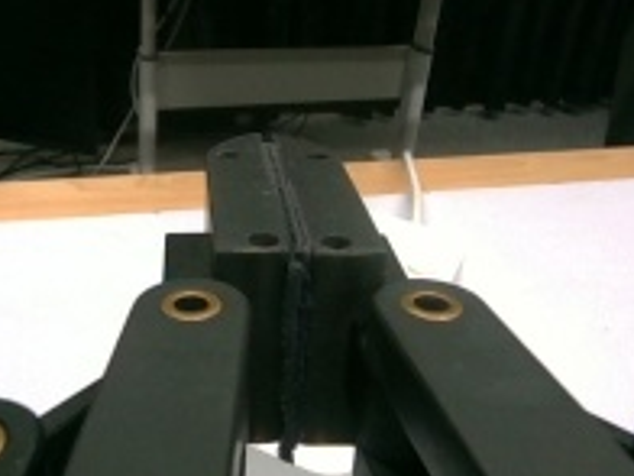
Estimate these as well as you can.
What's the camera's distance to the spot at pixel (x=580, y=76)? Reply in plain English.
2.93 m or so.
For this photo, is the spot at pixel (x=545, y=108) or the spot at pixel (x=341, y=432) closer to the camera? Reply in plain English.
The spot at pixel (x=341, y=432) is in front.
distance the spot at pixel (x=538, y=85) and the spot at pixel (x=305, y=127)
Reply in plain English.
About 1.03 m.
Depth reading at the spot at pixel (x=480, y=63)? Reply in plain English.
2.75 m.
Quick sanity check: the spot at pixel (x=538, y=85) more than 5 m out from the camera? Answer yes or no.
no
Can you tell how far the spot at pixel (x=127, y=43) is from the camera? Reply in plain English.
The spot at pixel (x=127, y=43) sits about 2.02 m away.
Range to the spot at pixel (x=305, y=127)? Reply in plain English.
I'd say 2.43 m.
